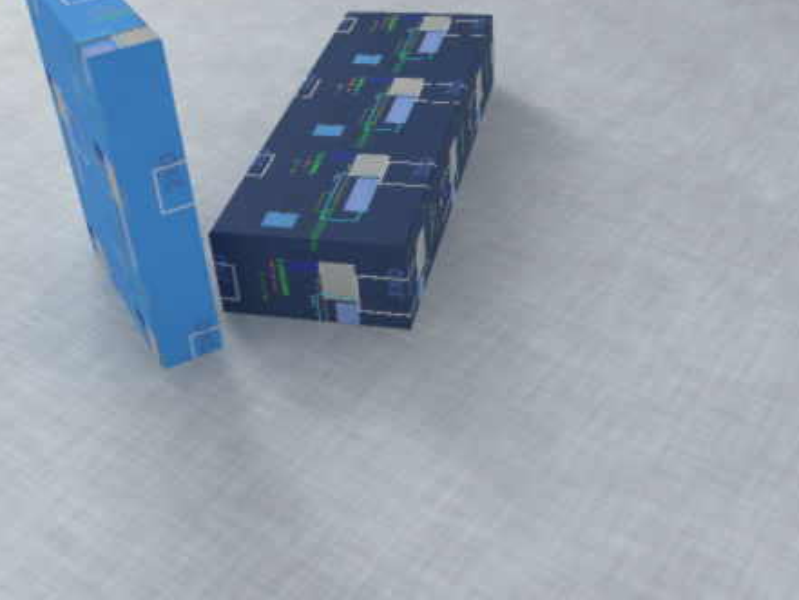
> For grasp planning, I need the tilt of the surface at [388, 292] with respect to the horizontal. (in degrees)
90
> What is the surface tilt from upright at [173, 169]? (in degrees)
0
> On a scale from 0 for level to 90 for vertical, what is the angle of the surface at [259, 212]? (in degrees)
0
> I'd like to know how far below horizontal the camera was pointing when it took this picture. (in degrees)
37
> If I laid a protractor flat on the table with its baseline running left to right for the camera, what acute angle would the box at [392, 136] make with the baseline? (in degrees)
77
